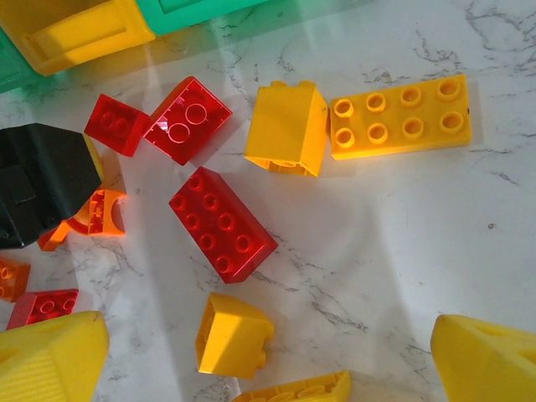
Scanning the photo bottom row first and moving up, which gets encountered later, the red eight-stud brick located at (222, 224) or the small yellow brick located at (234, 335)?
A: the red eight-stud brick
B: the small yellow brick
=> A
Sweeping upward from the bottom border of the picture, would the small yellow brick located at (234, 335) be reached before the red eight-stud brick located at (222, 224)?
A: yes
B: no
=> A
